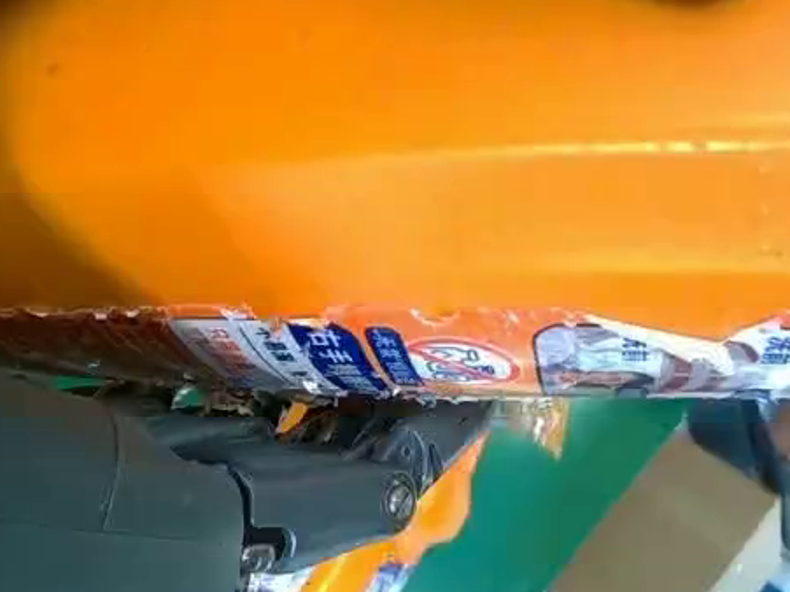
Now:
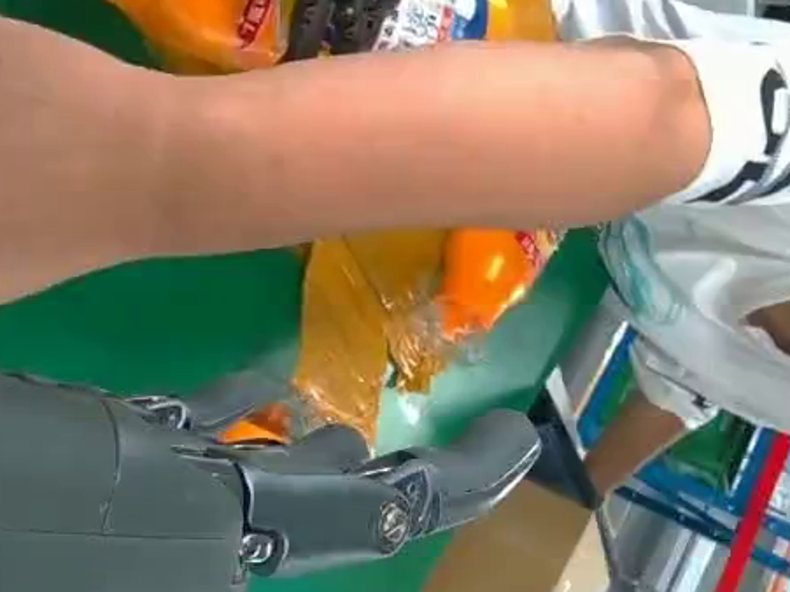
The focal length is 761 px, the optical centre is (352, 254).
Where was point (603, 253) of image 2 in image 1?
out of view
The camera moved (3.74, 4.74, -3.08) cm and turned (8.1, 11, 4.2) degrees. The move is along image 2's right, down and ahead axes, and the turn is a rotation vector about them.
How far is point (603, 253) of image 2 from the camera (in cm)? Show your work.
Match in image 1: out of view, so can't triangulate
Estimated depth ≈ 86.6 cm
